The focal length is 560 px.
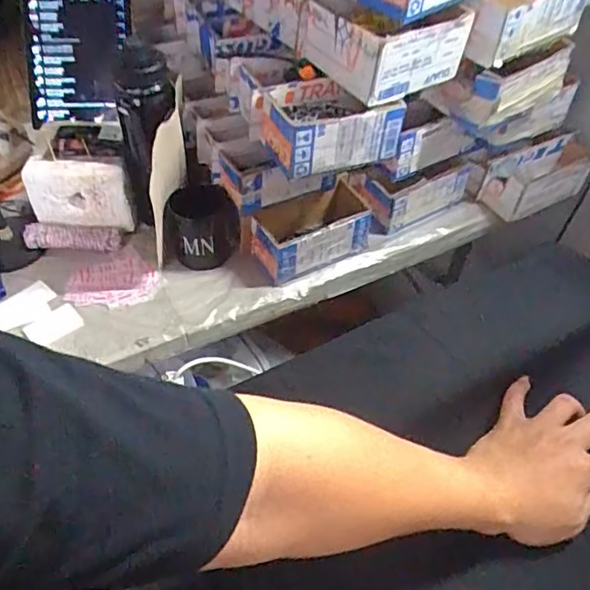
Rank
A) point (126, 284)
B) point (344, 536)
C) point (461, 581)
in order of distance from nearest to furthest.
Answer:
point (344, 536), point (461, 581), point (126, 284)

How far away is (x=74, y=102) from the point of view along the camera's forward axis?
906 millimetres

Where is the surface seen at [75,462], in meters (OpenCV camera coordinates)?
(-0.081, 0.062, 0.202)

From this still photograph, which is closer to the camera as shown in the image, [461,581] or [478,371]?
[461,581]

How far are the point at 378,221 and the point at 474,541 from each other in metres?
0.56

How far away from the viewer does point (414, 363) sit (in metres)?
0.57

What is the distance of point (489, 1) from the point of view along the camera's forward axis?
73.4 cm

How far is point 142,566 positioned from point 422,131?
0.72m

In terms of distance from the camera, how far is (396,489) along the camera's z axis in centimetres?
33.3

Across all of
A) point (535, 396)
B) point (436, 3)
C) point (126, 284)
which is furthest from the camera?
point (126, 284)

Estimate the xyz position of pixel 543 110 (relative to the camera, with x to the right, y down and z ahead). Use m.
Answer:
(0.388, -0.288, 0.902)

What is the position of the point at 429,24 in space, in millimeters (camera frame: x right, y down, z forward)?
(159, -319, 680)

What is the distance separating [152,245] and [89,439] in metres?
0.71

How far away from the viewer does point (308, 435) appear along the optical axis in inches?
11.86

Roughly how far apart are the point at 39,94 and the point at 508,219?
79.9 centimetres

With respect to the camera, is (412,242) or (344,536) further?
(412,242)

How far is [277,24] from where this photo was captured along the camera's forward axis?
29.15 inches

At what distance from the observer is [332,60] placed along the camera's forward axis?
69.5cm

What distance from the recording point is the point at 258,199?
77.5 cm

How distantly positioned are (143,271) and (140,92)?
0.26 metres

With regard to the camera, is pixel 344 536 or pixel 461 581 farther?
pixel 461 581

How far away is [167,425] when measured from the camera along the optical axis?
0.24m

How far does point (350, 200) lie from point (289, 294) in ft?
0.60
